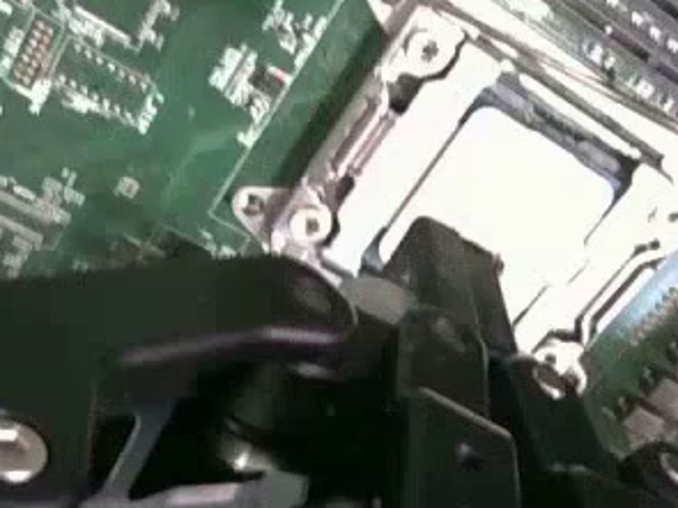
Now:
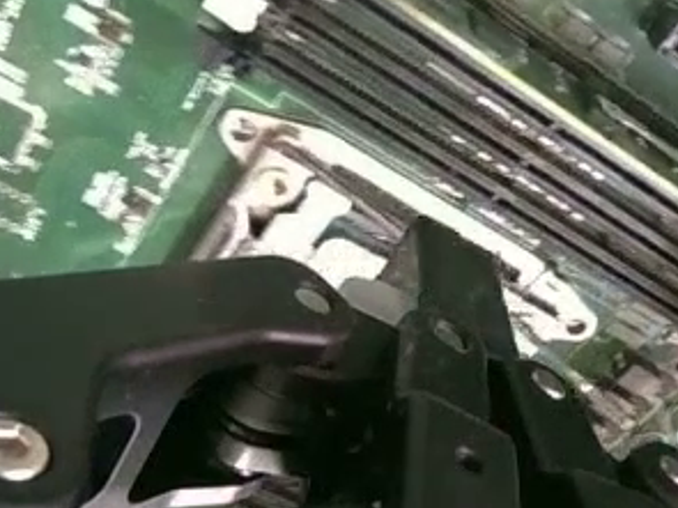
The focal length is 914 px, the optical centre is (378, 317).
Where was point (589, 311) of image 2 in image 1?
out of view
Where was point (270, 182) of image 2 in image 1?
[419, 47]
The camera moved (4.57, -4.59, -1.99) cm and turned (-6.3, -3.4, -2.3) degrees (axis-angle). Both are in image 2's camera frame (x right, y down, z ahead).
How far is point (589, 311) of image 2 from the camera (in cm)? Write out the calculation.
In image 1: out of view, so can't triangulate
Depth ≈ 22.6 cm
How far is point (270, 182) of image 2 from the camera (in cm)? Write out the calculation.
In image 1: (419, 47)
Lens distortion: small
Without the rotation = (419, 47) rotated by (6.3, 3.4, 2.3) degrees = (490, -65)
Disparity in y = -65 - 182 = -247 px
Pixels from centre = -65 - 317 = -382 px
Depth = (focal length * move down - pixels from centre * move ahead) / disparity = (914 * (-4.59) - (-382) * (-1.99)) / (-247) = (-4195.26 - 760.18) / (-247) = -4955.44 / (-247) = 20.1 cm
